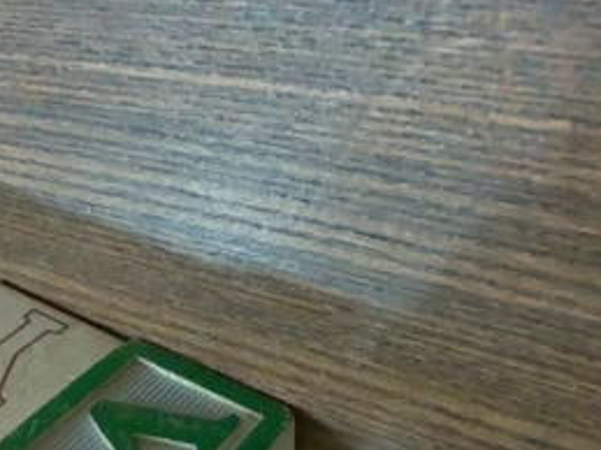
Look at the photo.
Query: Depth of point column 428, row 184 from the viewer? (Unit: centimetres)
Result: 7.5
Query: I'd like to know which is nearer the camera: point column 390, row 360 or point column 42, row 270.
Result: point column 390, row 360
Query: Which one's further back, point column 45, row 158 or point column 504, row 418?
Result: point column 45, row 158
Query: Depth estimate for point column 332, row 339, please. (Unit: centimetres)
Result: 9.0
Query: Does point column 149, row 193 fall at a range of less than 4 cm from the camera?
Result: no
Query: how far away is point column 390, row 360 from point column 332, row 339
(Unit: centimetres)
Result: 0.8
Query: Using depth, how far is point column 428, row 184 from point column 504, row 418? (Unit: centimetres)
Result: 2.8
